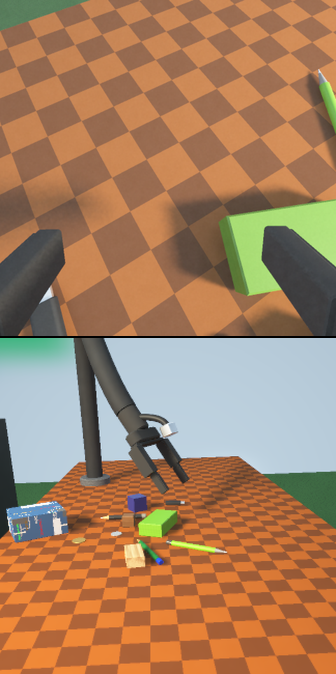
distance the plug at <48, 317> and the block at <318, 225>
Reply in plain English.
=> Measured in 3D, the distance from the plug at <48, 317> to the block at <318, 225> is 177 mm.
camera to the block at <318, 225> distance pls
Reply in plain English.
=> The block at <318, 225> has a depth from the camera of 145 mm.
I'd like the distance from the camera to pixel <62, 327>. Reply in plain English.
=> Relative to the camera, pixel <62, 327> sits at a depth of 135 mm.
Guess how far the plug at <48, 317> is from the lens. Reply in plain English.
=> The photo places the plug at <48, 317> at a depth of 135 mm.
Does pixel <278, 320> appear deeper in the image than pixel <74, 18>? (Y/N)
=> N
